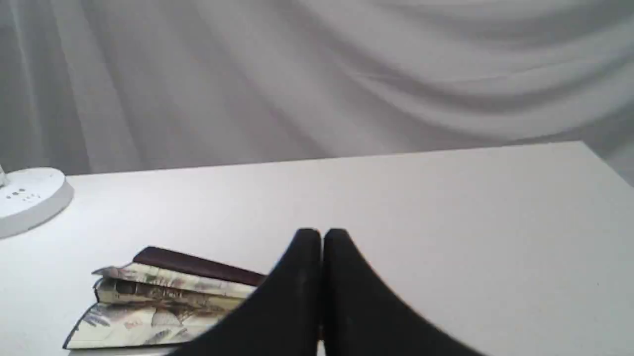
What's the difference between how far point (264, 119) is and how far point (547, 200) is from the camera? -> Roughly 33.1 inches
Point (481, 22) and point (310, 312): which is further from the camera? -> Point (481, 22)
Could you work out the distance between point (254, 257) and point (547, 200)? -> Roughly 14.8 inches
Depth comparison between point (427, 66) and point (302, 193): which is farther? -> Point (427, 66)
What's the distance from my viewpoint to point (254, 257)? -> Roughly 21.3 inches
